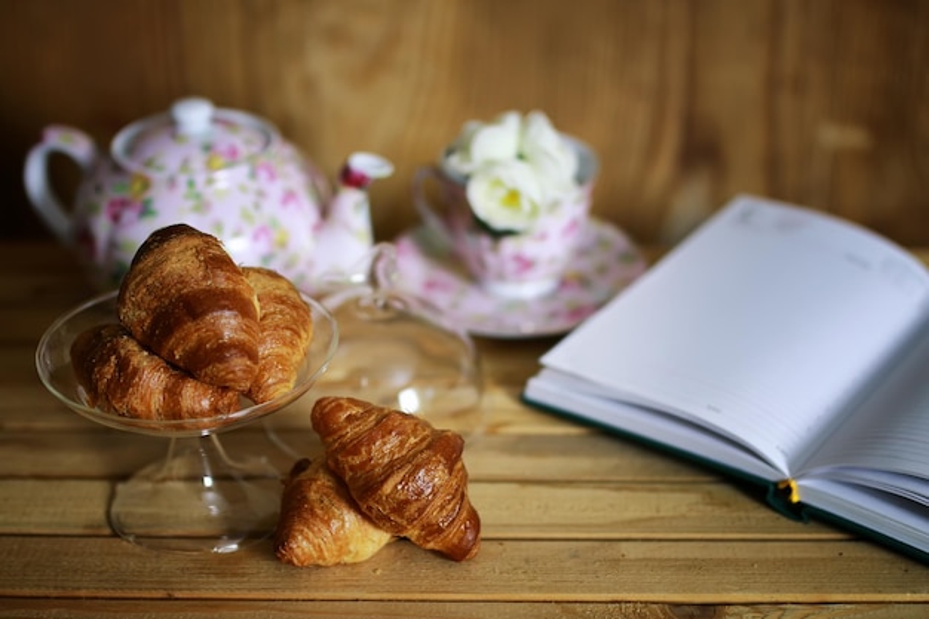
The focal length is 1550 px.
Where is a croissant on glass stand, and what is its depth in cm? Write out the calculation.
Location: (141, 380)
Opposite edges: (71, 352), (230, 411)
Size in the image = √((230 − 71)² + (411 − 352)²) = 170 px
Physical size ≈ 7.6 cm
Depth = focal length × physical size / size in the image = 1550 × 7.6 / 170 = 69.3 cm
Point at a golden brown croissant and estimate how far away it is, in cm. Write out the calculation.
Location: (401, 474)
Opposite edges: (321, 398), (478, 545)
Size in the image = √((478 − 321)² + (545 − 398)²) = 215 px
Physical size ≈ 10.0 cm
Depth = focal length × physical size / size in the image = 1550 × 10.0 / 215 = 72.1 cm
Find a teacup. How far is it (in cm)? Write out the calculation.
Location: (508, 250)
Opposite edges: (423, 221), (578, 239)
Size in the image = √((578 − 423)² + (239 − 221)²) = 156 px
Physical size ≈ 9.2 cm
Depth = focal length × physical size / size in the image = 1550 × 9.2 / 156 = 91.4 cm
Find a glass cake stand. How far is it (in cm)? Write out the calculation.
Location: (193, 456)
Opposite edges: (42, 340), (273, 518)
Size in the image = √((273 − 42)² + (518 − 340)²) = 292 px
Physical size ≈ 14.5 cm
Depth = focal length × physical size / size in the image = 1550 × 14.5 / 292 = 77.0 cm
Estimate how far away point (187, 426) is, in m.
0.694
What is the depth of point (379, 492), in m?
0.704
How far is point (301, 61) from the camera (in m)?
1.011
